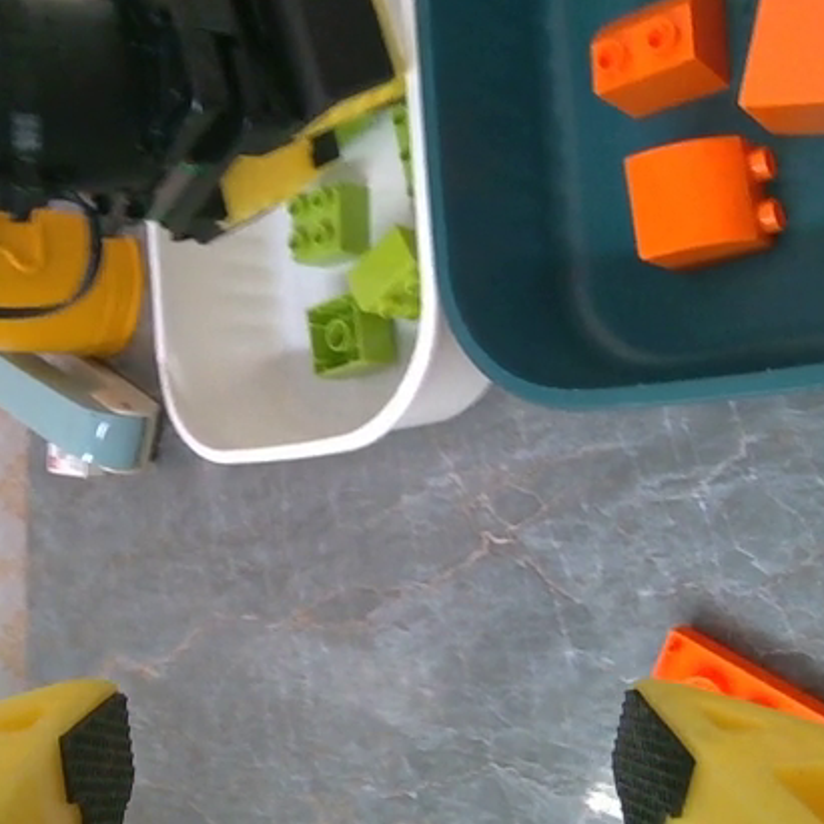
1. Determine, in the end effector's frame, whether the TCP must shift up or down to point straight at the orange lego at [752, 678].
Down.
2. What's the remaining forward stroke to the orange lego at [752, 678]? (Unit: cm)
About 10.5 cm.
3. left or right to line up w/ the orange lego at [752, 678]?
Right.
